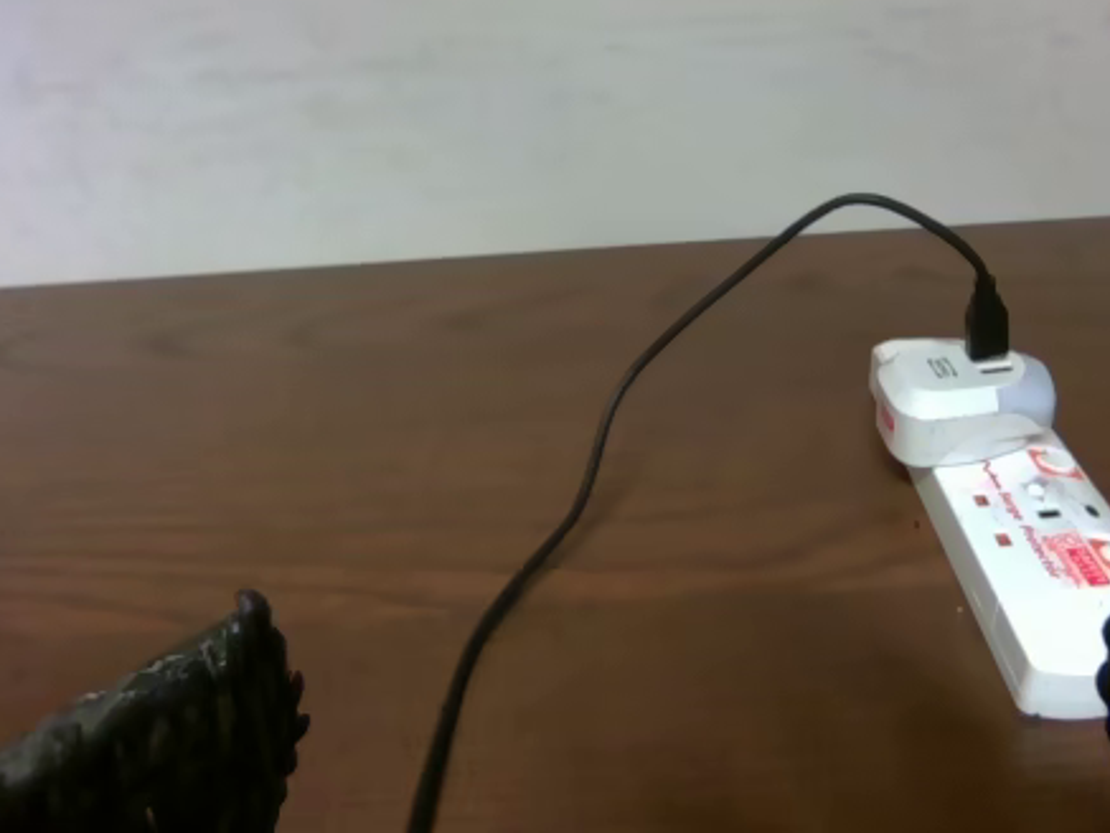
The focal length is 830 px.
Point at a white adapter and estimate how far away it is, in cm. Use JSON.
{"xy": [1037, 542], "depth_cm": 30.2}
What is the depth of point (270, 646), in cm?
9.2
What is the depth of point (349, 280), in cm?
59.6
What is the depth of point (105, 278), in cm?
62.0
